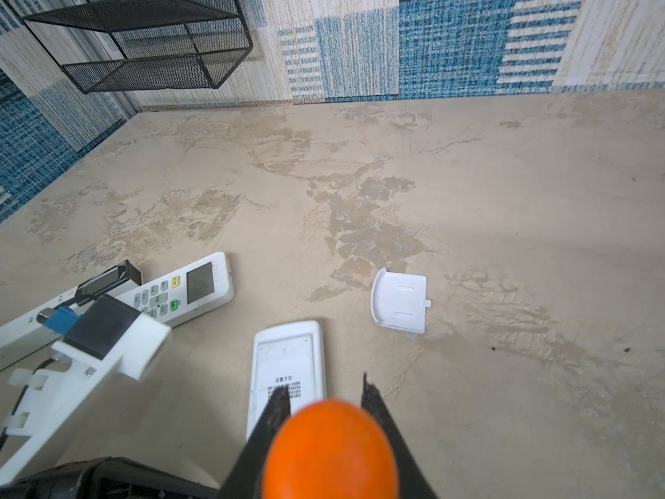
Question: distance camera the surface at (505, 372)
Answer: About 19.5 centimetres.

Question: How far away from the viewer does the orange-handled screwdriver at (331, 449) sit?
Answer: Somewhere near 5.6 centimetres.

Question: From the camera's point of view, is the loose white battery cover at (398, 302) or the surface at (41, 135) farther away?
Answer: Farther: the surface at (41, 135)

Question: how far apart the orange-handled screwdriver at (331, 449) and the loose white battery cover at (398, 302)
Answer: Roughly 18.6 centimetres.

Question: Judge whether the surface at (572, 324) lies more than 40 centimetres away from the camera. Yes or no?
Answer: No

